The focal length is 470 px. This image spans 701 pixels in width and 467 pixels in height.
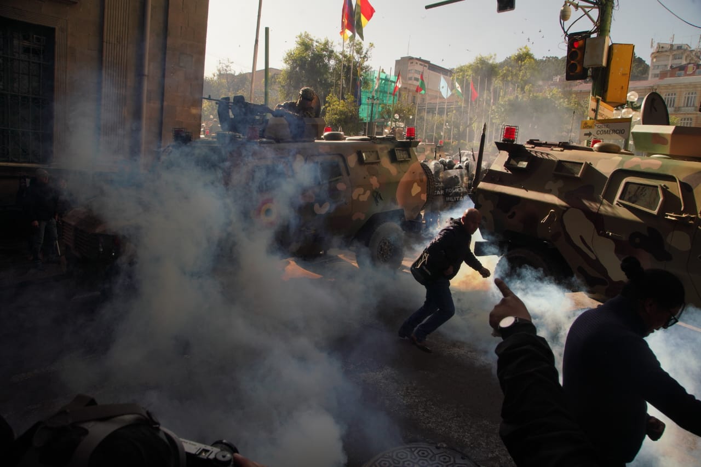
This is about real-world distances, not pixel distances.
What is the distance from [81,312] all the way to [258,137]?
325cm

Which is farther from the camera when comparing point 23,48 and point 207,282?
point 23,48

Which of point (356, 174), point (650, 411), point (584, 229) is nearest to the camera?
point (650, 411)

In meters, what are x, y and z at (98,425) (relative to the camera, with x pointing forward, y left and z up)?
(1.21, 0.64, -0.49)

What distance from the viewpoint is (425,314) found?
5234 mm

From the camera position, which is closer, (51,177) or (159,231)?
(159,231)

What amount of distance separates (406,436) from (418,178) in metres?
5.72

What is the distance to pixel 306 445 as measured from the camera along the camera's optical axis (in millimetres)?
3287

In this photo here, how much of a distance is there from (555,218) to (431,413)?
116 inches

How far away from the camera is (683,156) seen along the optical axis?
198 inches

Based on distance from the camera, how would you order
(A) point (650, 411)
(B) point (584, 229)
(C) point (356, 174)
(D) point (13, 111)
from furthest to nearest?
1. (D) point (13, 111)
2. (C) point (356, 174)
3. (B) point (584, 229)
4. (A) point (650, 411)

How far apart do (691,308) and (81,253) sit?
6.50m

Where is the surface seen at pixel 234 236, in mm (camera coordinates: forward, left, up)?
(6094, 1496, -35)

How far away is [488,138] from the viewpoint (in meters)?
50.6

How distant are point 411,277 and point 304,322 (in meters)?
2.71

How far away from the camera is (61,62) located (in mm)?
9547

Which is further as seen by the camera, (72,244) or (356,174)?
(356,174)

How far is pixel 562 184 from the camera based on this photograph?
573cm

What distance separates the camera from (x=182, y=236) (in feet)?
18.3

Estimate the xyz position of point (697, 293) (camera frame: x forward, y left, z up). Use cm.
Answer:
(437, -322, -56)

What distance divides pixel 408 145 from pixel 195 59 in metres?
6.62

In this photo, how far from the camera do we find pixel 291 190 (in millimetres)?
6676

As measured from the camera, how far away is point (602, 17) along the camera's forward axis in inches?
430
